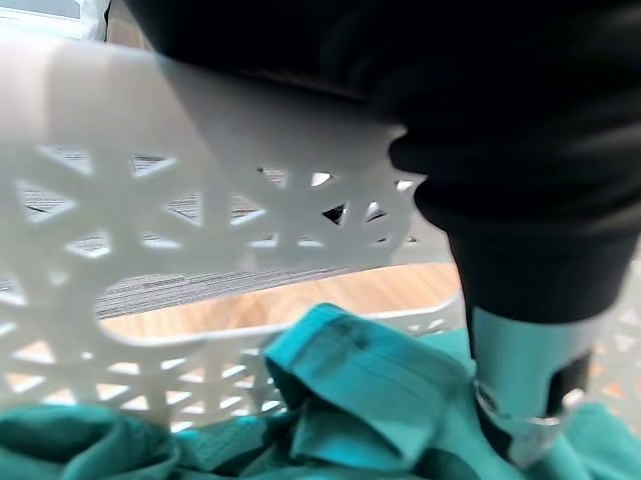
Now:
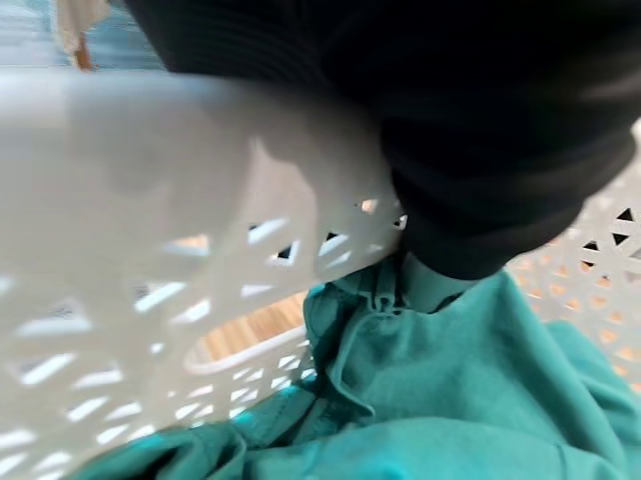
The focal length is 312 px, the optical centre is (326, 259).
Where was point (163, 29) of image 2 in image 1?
on the gripper
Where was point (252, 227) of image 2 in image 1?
moved
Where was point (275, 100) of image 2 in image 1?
moved
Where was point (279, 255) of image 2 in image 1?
moved
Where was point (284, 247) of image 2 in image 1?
moved
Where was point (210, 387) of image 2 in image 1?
on the gripper
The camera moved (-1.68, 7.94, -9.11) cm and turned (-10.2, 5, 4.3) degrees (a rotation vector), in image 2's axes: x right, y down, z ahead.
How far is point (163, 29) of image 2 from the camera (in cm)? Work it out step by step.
Same point in image 1: it moves with the camera, so can't triangulate
Depth ≈ 5.8 cm
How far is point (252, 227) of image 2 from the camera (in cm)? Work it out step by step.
Same point in image 1: it moved, so can't triangulate
Depth ≈ 6.5 cm
